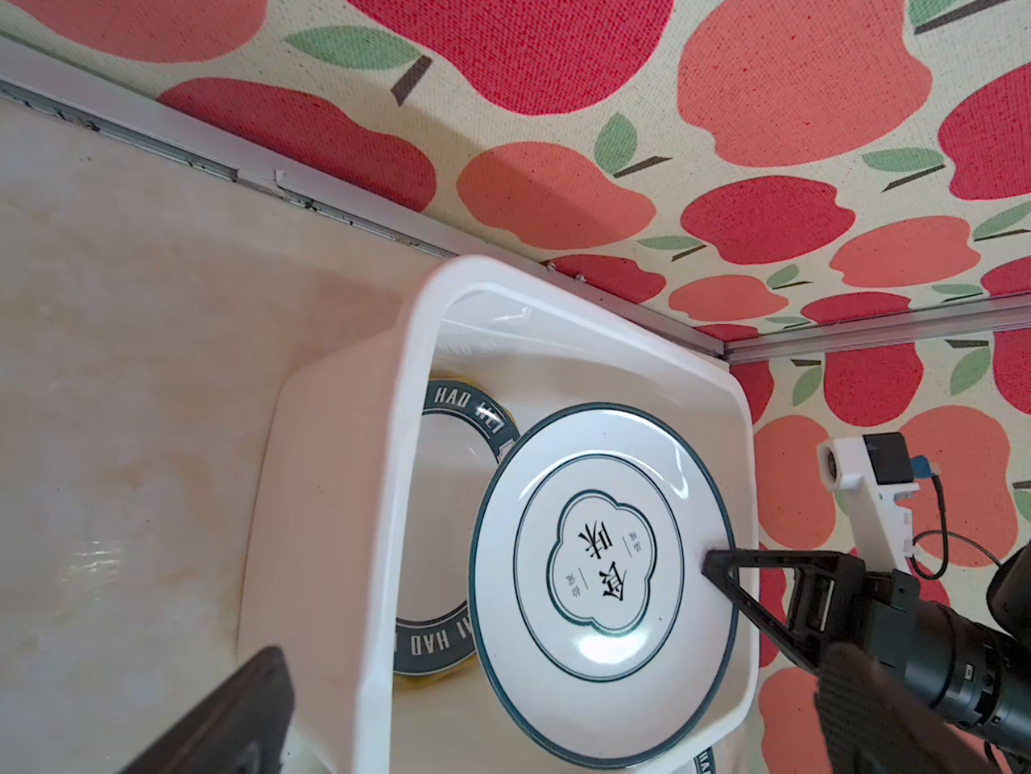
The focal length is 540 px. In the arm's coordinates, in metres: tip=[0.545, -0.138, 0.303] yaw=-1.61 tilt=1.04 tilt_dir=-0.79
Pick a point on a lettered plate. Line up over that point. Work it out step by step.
Lettered plate: at (603, 622)
Spot straight below the gripper: (136, 551)
Offset right in the picture ~ 0.179 m
Offset up in the picture ~ -0.038 m
Picture right, in the arm's axes = (cos(yaw), sin(yaw)) = (cos(-1.61), sin(-1.61)) = (-0.039, -0.999)
Picture up, in the arm's axes = (-sin(yaw), cos(yaw)) = (0.999, -0.039)
Move = offset right * picture right + offset up * picture up = 0.179 * (-0.039, -0.999) + (-0.038) * (0.999, -0.039) = (-0.045, -0.177) m
Goal = tip + move = (0.545, -0.138) + (-0.045, -0.177) = (0.500, -0.315) m
Distance to move = sqrt((-0.045)**2 + (-0.177)**2) = 0.183 m
Lined up before moving (within 0.02 m)? 0.183 >= 0.02, so no
